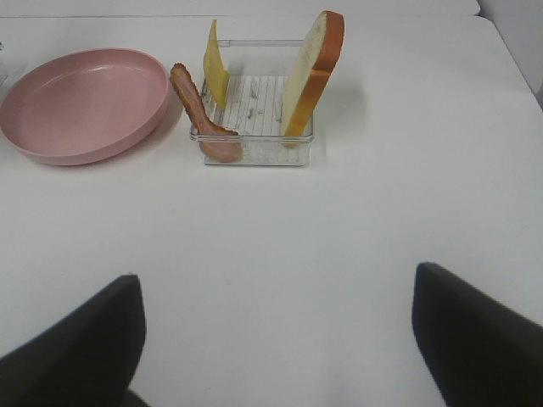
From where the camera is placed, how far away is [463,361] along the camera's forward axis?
0.094m

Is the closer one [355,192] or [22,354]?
[22,354]

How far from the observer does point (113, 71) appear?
59.2cm

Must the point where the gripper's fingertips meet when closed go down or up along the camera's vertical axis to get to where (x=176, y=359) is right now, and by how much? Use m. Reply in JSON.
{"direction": "down", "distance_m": 0.108}

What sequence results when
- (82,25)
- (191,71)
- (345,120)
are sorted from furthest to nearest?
1. (82,25)
2. (191,71)
3. (345,120)

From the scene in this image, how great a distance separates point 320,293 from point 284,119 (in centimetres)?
21.6

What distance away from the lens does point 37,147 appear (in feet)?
1.642

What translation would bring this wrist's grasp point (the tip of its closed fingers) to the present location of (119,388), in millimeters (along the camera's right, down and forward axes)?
(-36, 16, -19)

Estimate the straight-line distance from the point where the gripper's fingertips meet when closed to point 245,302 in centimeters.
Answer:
26.5

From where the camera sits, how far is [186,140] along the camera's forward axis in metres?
0.513

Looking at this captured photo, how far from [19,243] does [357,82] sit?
0.441 metres

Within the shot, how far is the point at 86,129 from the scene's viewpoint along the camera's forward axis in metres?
0.522

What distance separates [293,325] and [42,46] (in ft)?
1.889

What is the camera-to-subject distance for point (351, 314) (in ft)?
1.195

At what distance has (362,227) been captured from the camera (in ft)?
1.380

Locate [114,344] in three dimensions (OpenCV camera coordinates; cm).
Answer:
(-3.6, 3.6, 9.9)

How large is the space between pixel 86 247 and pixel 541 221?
0.447 meters

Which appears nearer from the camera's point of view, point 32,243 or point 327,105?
point 32,243

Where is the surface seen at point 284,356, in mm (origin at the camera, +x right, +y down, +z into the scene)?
(11, 136, 344)

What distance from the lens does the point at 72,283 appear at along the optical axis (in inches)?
15.53

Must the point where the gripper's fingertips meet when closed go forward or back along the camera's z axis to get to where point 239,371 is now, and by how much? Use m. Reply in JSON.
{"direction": "forward", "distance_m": 0.218}

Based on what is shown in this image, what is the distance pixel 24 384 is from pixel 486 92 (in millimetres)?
592

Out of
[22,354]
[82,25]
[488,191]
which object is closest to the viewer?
[22,354]

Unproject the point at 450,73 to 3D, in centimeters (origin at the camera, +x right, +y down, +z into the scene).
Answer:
(24.1, -15.5, 57.5)

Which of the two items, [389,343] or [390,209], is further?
[390,209]

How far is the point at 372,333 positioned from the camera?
0.353 meters

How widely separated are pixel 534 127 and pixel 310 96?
277mm
